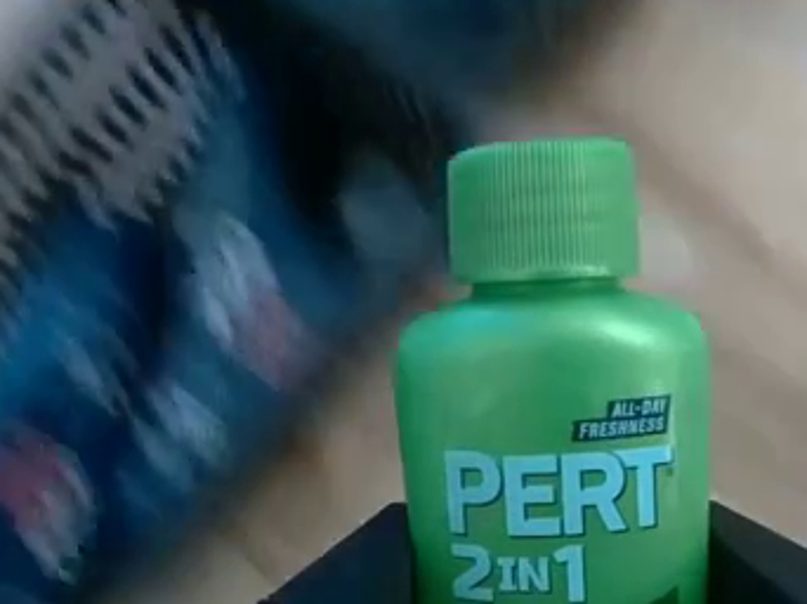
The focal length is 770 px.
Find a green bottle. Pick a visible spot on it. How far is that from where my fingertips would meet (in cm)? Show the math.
Where the fingertips would meet: at (563, 528), depth ≈ 10.9 cm
Green bottle: at (555, 369), depth ≈ 8.2 cm
Ahead = object depth - fingertip depth = 8.2 - 10.9 = -2.7 cm
Right of the fingertips ≈ -0.3 cm
Down from the fingertips ≈ -2.2 cm
Distance = √(ahead² + right² + down²) = √((-2.7)² + (-0.3)² + (-2.2)²) = 3.5 cm
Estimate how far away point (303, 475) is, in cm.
20.5
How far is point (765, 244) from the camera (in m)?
0.181
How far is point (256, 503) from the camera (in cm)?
20.8
